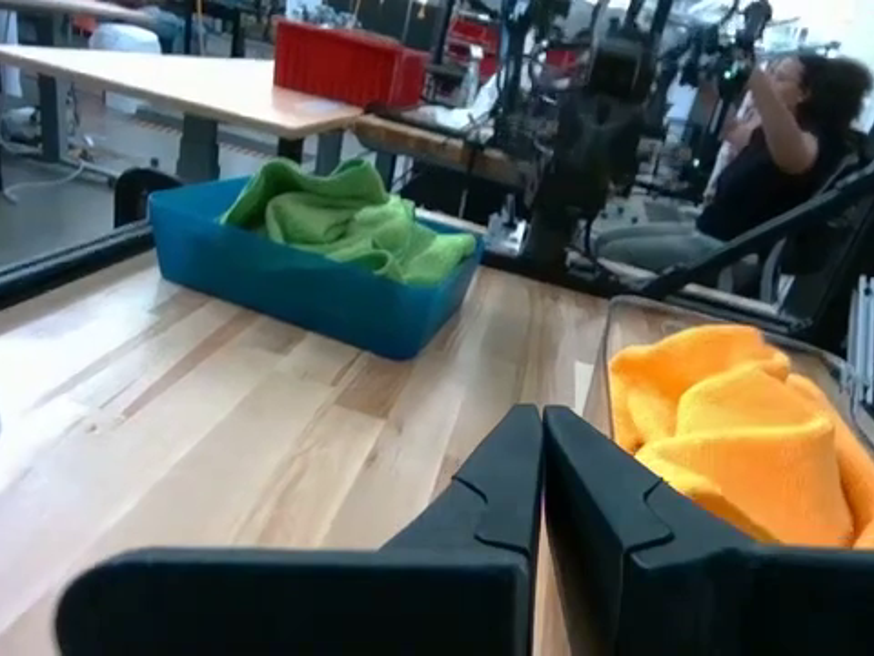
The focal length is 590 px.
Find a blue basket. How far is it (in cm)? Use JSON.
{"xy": [385, 316], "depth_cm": 46.1}
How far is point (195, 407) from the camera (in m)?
0.364
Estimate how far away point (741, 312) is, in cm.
77.5
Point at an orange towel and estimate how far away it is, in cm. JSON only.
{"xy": [732, 427], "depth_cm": 28.2}
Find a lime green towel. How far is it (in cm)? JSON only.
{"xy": [332, 215], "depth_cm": 50.3}
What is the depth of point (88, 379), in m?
0.361
